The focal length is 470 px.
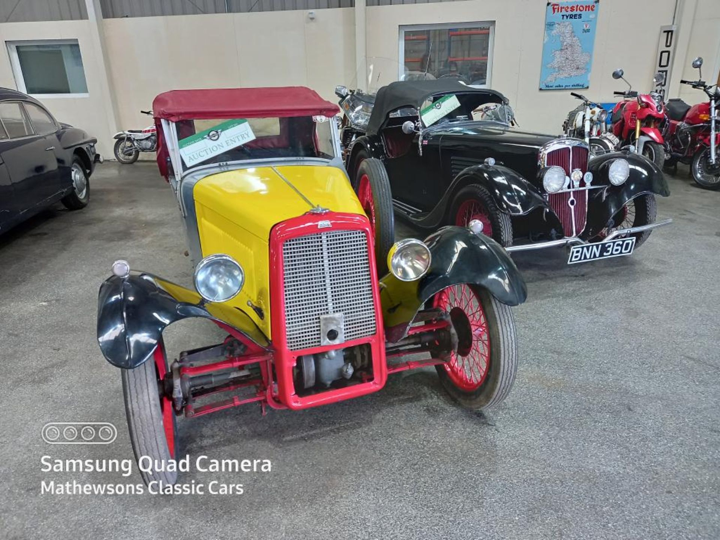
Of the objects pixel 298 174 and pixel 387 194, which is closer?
pixel 298 174

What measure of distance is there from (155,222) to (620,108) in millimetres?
7248

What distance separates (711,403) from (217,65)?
30.2ft

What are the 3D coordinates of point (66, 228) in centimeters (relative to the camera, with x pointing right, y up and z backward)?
(-346, 49, -558)

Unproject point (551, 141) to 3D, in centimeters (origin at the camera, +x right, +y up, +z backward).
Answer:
(152, 101, -374)

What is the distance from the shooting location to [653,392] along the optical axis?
8.35 feet

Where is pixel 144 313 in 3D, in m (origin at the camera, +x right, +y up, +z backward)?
(-0.83, -0.17, -1.81)

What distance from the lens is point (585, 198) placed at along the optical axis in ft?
12.4

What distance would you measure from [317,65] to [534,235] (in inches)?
254

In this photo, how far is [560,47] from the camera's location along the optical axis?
322 inches

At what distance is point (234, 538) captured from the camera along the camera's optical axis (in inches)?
70.0

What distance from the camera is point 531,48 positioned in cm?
824

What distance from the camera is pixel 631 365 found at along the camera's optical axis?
279 cm

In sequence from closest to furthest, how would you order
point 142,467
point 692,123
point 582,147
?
point 142,467
point 582,147
point 692,123

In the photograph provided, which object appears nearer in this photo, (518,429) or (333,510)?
(333,510)

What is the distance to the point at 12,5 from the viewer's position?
9.06m

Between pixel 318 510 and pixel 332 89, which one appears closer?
pixel 318 510

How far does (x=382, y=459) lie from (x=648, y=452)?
1211 mm

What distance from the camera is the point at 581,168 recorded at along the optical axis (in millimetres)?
3785

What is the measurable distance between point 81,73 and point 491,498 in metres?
10.9

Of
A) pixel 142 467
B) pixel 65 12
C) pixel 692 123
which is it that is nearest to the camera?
pixel 142 467

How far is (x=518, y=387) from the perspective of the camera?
2.62 meters

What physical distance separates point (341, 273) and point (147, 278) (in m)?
0.83
